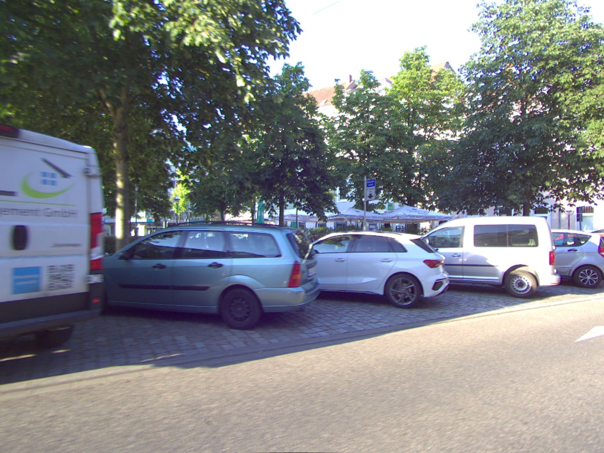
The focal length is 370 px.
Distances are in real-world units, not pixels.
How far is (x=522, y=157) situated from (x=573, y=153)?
2.00 metres

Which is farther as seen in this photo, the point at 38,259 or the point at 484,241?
the point at 484,241

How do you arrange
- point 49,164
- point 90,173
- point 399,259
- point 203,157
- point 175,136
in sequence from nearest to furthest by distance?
point 49,164 < point 90,173 < point 399,259 < point 203,157 < point 175,136

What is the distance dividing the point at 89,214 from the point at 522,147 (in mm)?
16042

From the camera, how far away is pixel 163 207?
114 feet

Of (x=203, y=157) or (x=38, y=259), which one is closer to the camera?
(x=38, y=259)

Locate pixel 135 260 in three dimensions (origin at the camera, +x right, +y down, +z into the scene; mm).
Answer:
(-2579, 506, 5726)

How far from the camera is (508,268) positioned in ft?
28.3

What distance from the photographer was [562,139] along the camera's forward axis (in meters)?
15.1

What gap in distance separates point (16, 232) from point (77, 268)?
25.8 inches

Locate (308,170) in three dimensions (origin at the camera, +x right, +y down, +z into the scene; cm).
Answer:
(30, -234, 1635)

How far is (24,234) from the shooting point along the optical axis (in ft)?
11.4

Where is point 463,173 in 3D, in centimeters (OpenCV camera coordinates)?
(633, -199, 1463)

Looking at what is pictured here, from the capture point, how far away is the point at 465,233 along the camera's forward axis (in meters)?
9.02

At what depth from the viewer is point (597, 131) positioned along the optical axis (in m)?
13.0

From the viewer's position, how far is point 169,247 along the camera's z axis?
7.28 meters

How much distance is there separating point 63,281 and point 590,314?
8.27 meters

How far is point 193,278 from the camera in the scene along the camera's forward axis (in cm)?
543

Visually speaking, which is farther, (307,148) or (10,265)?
(307,148)

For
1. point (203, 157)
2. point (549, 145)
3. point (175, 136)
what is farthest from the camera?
point (549, 145)

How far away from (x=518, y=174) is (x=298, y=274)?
11882 mm

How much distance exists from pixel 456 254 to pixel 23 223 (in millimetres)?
8489

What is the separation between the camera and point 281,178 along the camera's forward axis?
53.0ft
